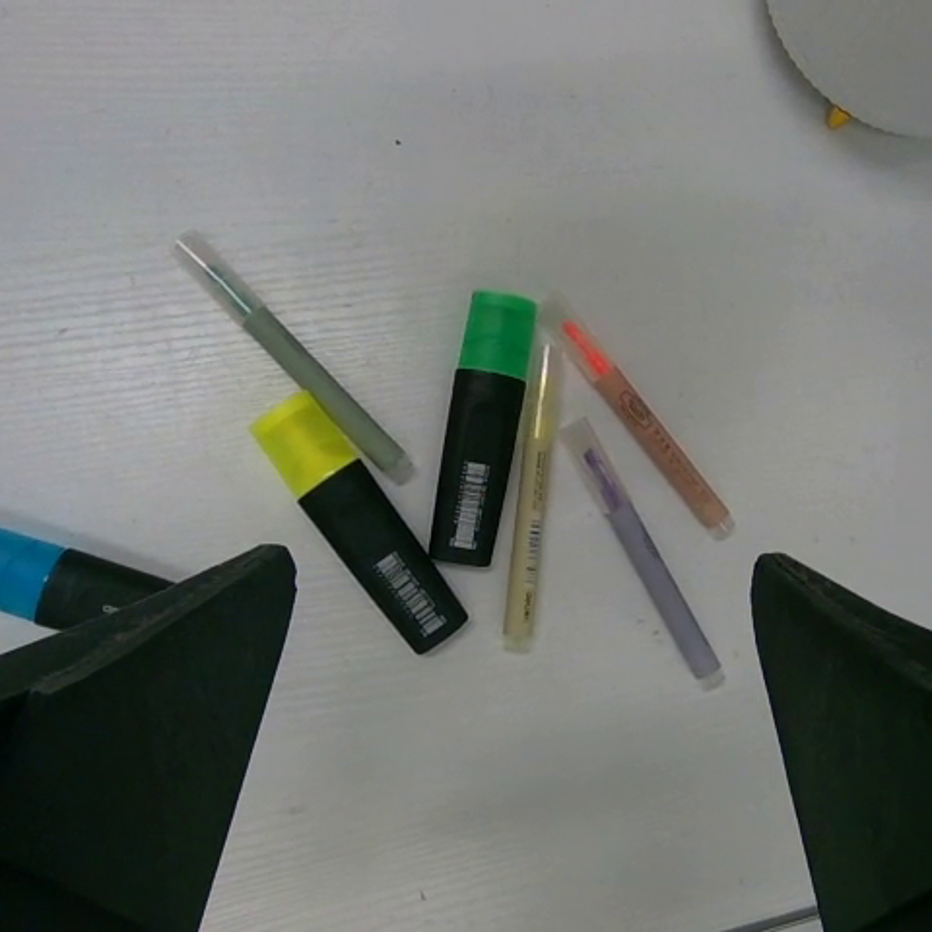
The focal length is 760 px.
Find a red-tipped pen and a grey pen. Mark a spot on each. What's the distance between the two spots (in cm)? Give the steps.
Red-tipped pen: at (649, 430), depth ≈ 30.6 cm
Grey pen: at (292, 358), depth ≈ 28.1 cm
Gap in the image plane ≈ 13.8 cm
Depth gap = 30.6 - 28.1 = 2.5 cm
Total distance = sqrt(gap in the image plane^2 + depth gap^2) = sqrt(13.8^2 + 2.5^2) = 14.0 cm
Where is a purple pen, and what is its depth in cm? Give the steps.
Pixel: (641, 550)
Edge pixels: (571, 423), (716, 687)
Size in the image = sqrt((716 - 571)^2 + (687 - 423)^2) = 301 px
Actual size ≈ 12.2 cm
Depth = focal length * actual size / size in the image = 760 * 12.2 / 301 = 30.8 cm
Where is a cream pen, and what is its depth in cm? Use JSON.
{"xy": [531, 496], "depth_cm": 29.2}
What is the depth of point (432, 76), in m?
0.309
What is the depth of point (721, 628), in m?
0.309
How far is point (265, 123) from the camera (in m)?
0.295
